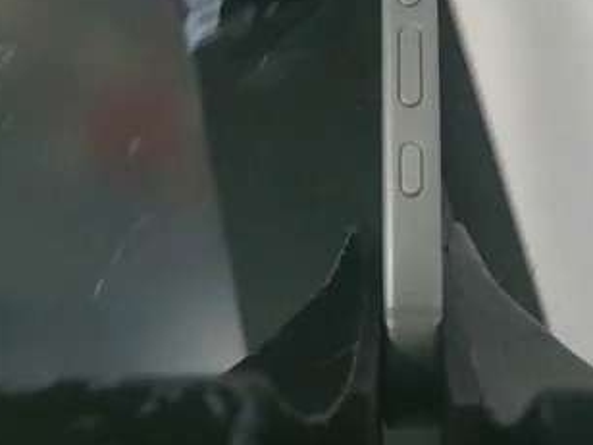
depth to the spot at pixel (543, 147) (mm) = 363
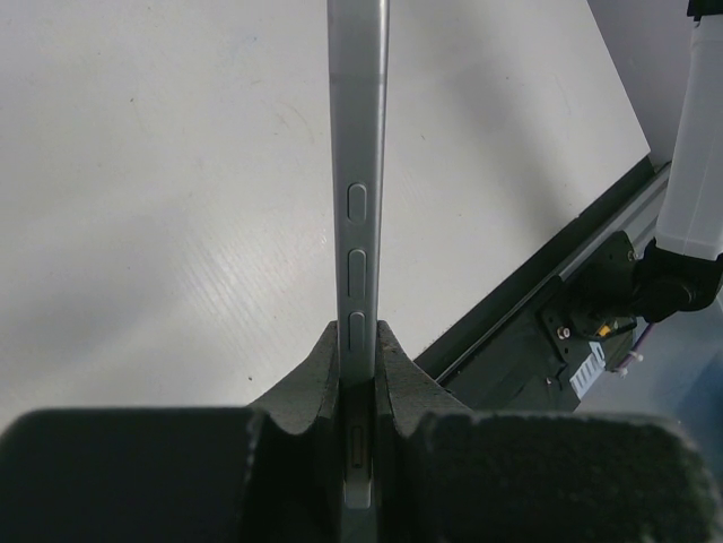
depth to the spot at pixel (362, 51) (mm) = 70
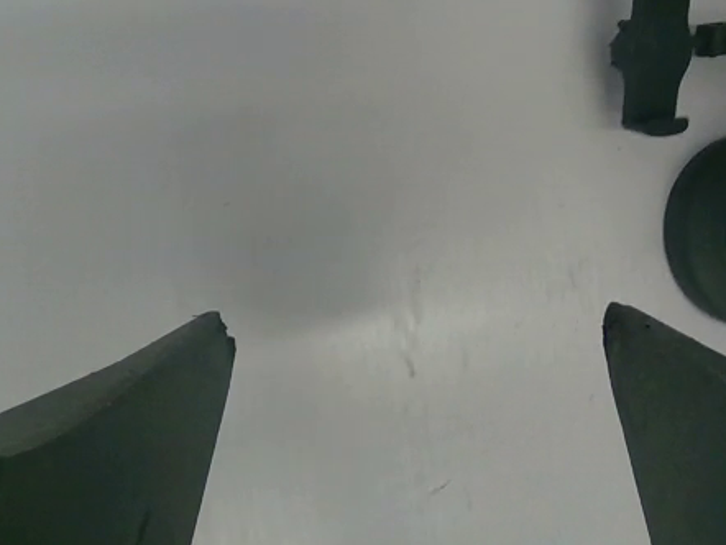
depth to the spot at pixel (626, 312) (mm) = 133
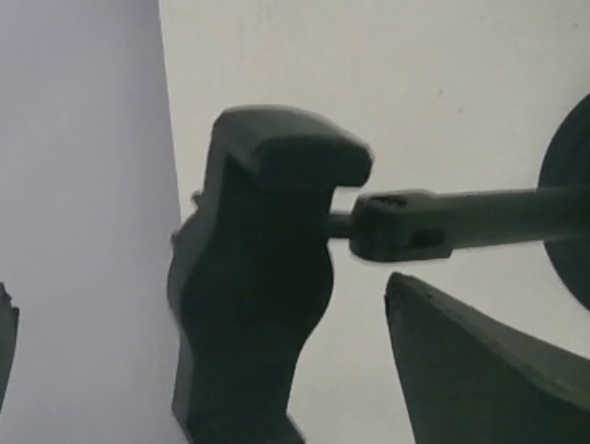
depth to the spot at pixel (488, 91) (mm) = 340
